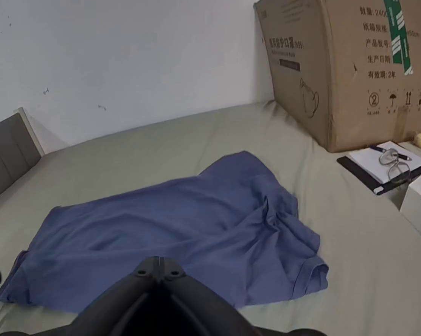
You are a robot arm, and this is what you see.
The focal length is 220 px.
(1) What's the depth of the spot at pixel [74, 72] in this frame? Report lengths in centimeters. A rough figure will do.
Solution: 94 centimetres.
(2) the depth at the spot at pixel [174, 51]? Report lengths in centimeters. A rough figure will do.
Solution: About 95 centimetres.
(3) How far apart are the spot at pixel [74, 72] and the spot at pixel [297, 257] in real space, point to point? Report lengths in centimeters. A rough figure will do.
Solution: Around 127 centimetres, point to point.
